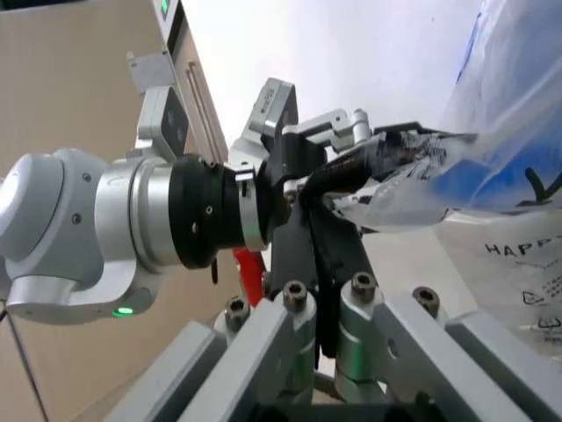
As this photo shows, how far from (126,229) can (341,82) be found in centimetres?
43.0

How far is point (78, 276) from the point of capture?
0.208 m

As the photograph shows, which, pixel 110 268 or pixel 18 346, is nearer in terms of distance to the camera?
pixel 110 268

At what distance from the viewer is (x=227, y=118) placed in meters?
0.836

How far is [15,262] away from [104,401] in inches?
75.68

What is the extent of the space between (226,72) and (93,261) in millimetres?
651

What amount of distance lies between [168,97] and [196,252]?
11.3 centimetres

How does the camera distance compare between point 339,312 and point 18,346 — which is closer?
point 339,312

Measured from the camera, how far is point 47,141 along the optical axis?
1651 millimetres

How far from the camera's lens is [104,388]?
170.0 centimetres

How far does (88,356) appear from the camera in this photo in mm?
1674

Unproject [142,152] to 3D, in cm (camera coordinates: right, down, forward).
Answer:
(-11.2, -3.6, 23.2)

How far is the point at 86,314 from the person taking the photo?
0.213m

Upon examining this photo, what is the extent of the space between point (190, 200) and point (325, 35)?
1.390ft

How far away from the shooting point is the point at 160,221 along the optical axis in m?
0.201

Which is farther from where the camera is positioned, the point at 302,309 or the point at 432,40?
the point at 432,40

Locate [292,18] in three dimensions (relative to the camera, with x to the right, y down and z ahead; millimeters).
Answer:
(28, -288, 565)

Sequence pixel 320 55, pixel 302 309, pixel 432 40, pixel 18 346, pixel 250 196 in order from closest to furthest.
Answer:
pixel 302 309 → pixel 250 196 → pixel 432 40 → pixel 320 55 → pixel 18 346

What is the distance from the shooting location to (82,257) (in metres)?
0.208

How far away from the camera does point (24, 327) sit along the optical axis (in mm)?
1564

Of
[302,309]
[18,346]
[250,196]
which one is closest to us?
[302,309]

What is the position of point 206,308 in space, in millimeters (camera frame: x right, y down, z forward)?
(-502, 502, 1981)

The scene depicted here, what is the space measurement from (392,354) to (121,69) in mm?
2182
